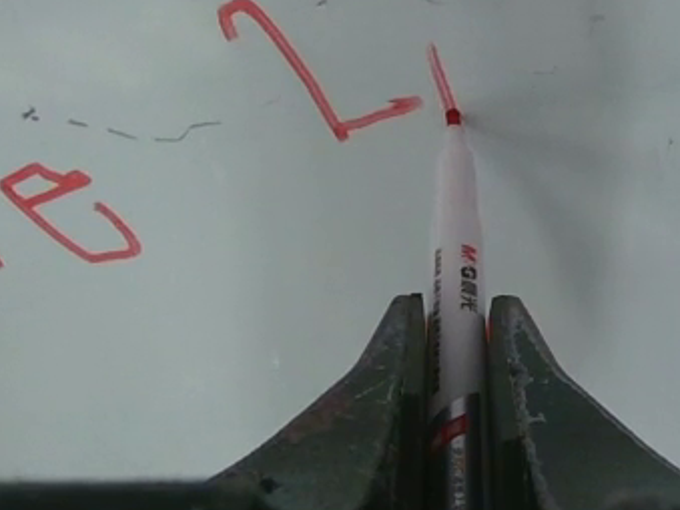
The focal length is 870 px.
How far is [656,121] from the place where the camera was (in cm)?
18.0

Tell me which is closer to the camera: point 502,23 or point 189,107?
point 502,23

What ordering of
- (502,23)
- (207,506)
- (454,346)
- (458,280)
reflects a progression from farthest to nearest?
(502,23), (458,280), (454,346), (207,506)

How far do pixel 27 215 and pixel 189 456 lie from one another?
3.84 inches

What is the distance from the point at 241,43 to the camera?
0.183m

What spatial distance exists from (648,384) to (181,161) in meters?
0.141

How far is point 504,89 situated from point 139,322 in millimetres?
121

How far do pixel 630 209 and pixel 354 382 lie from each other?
12.1cm

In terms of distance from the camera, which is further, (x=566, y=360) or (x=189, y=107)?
(x=566, y=360)

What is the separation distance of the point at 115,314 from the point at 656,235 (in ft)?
0.469

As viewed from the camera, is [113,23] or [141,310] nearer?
[113,23]

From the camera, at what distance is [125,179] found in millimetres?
212

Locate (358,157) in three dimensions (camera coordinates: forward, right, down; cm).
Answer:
(19.9, 0.5, -2.2)

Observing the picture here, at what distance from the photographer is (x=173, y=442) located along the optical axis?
279mm

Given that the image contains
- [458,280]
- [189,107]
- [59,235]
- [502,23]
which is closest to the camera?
[458,280]

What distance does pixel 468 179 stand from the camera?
16.8 centimetres

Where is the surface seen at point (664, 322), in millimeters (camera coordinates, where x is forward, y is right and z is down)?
(222, 86, 18)

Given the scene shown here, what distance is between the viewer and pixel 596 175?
193mm

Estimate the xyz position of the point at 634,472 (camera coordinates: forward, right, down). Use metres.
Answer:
(0.072, 0.025, 0.018)

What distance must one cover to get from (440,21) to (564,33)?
0.084 feet

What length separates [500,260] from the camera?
21.5 cm

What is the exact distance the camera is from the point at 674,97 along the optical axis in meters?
0.176

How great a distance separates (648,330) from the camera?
225mm
